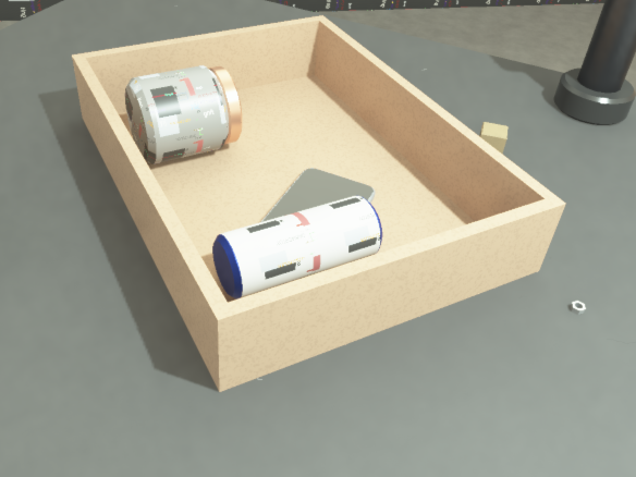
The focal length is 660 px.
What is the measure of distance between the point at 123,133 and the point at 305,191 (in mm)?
176

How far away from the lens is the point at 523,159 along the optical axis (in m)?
0.723

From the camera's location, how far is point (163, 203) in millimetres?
500

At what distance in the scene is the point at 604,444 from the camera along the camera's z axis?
46.3 cm

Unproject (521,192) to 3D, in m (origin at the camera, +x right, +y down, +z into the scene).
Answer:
(0.171, -0.039, 0.565)

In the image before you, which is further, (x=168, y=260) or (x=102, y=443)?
(x=168, y=260)

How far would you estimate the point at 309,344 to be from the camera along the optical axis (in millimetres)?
485

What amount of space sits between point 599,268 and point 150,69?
0.494m

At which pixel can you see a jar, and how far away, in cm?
(183, 112), 61.3 cm

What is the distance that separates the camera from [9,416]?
437mm

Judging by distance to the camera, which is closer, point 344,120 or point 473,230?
point 473,230

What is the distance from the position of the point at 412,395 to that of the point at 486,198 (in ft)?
0.699

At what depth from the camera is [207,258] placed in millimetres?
562

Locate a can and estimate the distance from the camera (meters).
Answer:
(296, 246), 0.515 meters

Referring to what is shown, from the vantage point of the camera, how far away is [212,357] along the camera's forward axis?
1.499 feet

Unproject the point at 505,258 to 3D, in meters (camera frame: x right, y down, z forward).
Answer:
(0.152, 0.016, 0.548)

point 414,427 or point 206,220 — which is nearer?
point 414,427

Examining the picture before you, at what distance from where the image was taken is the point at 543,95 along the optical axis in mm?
838

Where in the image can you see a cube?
[494, 135]

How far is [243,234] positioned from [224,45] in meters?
0.320
